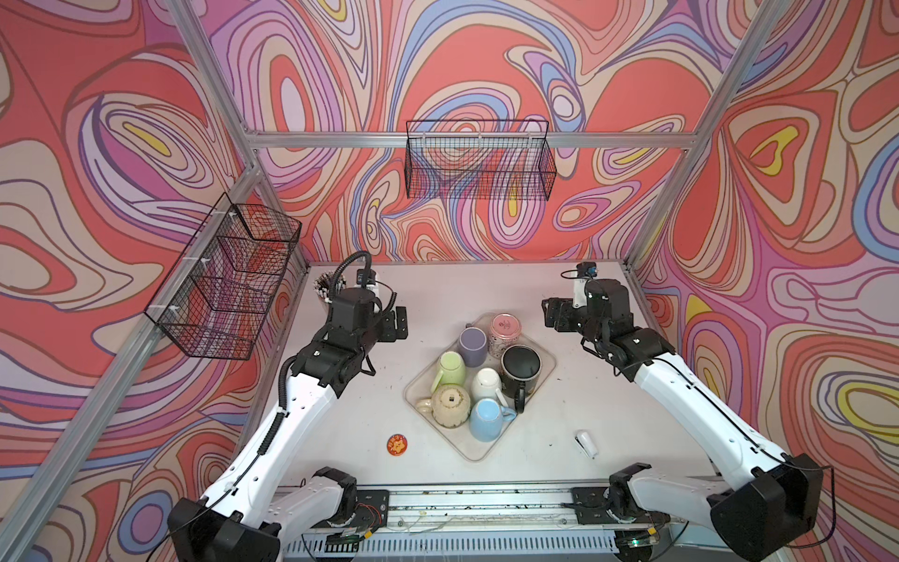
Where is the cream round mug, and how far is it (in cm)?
(449, 405), 81.2 cm
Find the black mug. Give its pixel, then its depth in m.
(520, 374), 0.825 m
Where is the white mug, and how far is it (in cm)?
(486, 382), 82.2 cm
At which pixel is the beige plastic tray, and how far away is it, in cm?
(475, 386), 85.3 cm
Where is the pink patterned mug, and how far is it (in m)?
(505, 328), 0.919 m
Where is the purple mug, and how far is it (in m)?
(472, 341), 0.929 m
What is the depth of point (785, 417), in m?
0.691
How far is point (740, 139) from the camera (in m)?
0.800
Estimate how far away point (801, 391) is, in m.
0.655
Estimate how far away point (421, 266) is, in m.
1.270
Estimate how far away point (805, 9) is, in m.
0.656
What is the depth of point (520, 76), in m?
0.826
